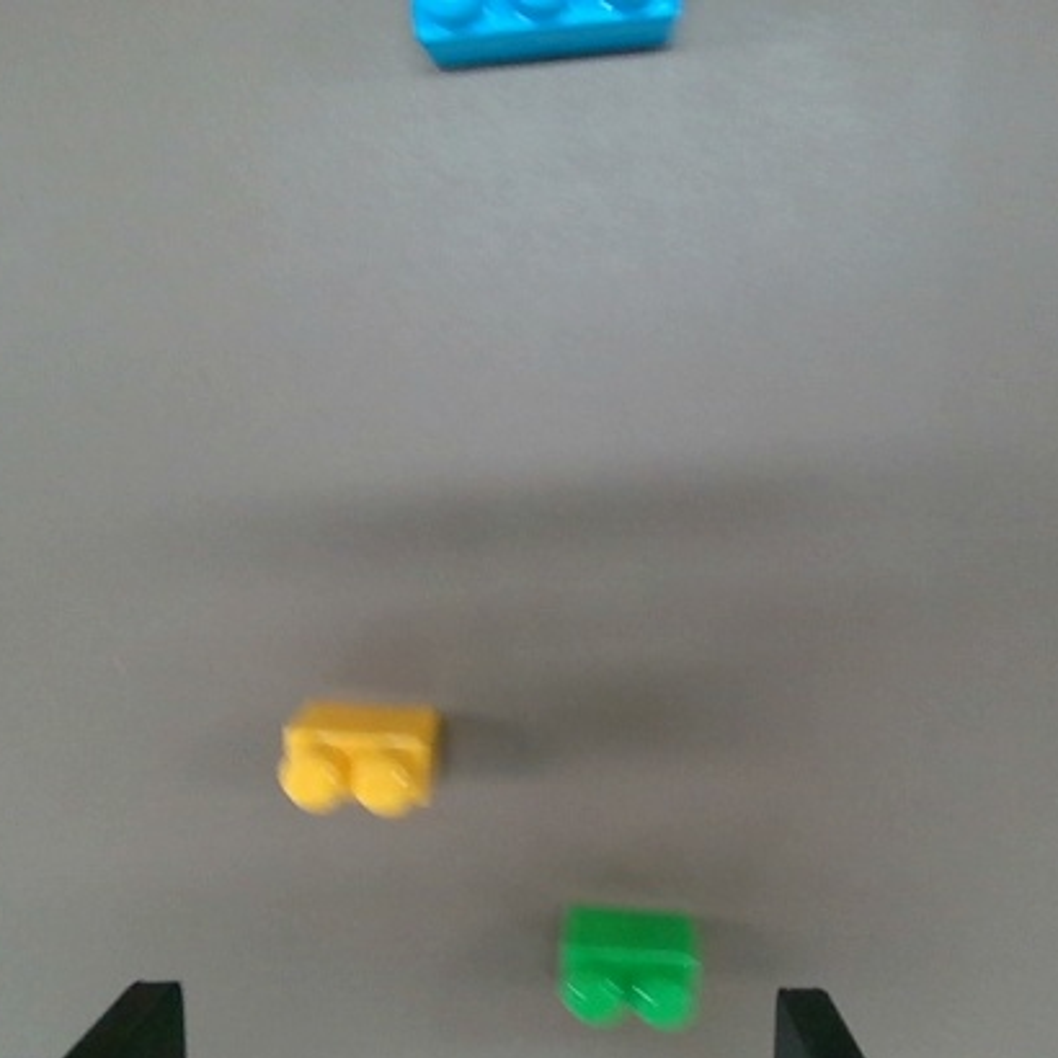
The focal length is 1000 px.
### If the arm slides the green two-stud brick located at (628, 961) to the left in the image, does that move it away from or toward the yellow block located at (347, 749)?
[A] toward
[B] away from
A

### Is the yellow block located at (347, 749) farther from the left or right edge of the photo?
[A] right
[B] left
A

